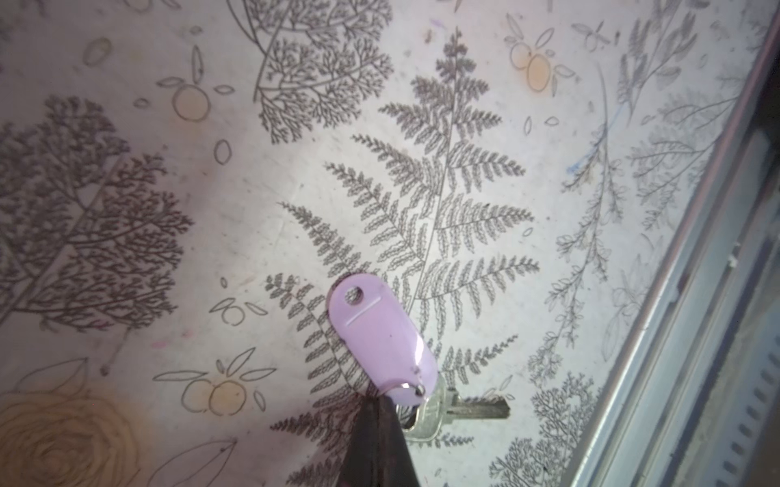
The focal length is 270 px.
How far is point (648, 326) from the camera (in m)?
0.137
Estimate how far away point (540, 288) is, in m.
0.116
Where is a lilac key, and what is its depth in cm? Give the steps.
Location: (372, 323)
Opposite edges: (342, 280), (426, 399)
Size in pixels = √((426 − 342)² + (399 − 280)²) = 146 px
Real size ≈ 5.1 cm
Depth = focal length × real size / size in pixels = 270 × 5.1 / 146 = 9.4 cm
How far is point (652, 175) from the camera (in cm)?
12.9
